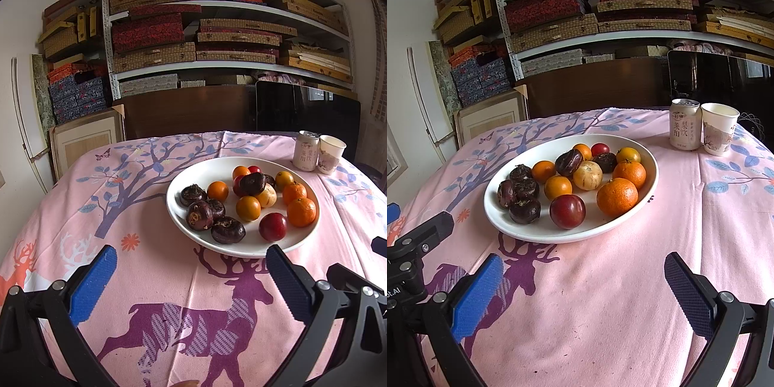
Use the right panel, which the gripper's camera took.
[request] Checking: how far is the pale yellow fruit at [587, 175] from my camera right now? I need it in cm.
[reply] 27 centimetres.
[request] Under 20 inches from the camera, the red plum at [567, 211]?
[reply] Yes.
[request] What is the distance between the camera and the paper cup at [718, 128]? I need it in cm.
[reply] 27 centimetres.
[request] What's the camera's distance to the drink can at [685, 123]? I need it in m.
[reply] 0.31 metres.
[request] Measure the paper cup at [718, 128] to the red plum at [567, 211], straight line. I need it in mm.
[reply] 282 millimetres.
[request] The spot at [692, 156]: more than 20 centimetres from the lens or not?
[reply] Yes.
